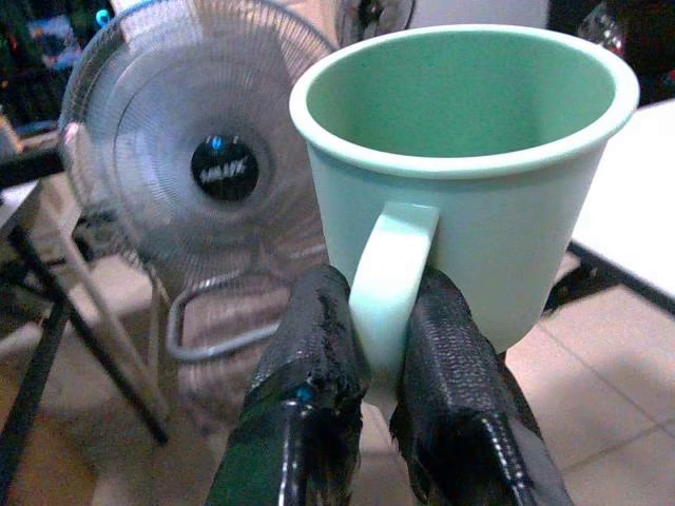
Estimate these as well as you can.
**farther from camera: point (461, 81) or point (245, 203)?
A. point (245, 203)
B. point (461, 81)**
A

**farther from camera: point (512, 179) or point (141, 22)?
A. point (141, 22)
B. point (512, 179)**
A

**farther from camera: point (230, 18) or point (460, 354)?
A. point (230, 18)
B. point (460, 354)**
A

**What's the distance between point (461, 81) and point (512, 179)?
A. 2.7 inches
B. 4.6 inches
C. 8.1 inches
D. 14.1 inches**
A

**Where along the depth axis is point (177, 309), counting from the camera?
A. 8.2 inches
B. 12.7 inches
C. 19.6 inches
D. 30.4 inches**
D

